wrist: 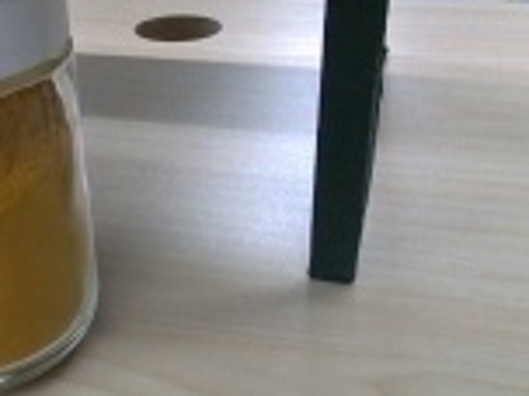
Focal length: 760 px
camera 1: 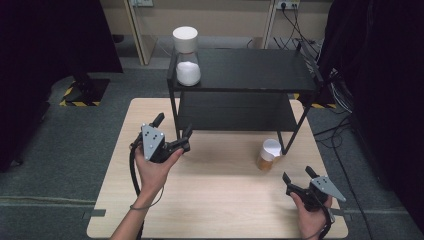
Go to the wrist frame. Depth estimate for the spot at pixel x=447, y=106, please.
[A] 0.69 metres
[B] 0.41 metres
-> [B] 0.41 metres
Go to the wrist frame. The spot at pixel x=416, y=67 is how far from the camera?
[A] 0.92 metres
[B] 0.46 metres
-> [B] 0.46 metres
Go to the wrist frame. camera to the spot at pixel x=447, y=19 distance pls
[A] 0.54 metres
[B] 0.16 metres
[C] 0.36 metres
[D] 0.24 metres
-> [A] 0.54 metres
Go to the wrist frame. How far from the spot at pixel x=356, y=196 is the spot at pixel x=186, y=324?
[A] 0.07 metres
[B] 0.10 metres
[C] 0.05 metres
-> [A] 0.07 metres
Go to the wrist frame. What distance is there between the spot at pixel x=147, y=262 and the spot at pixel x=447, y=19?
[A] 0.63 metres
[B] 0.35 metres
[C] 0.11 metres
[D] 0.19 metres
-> [B] 0.35 metres
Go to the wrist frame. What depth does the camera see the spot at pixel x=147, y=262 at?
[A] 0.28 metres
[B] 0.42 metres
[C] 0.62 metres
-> [A] 0.28 metres
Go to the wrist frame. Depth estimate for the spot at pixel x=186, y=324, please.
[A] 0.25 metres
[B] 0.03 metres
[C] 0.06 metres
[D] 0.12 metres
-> [A] 0.25 metres
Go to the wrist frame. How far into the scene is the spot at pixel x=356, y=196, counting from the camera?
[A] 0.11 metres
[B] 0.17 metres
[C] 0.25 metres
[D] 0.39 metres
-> [C] 0.25 metres
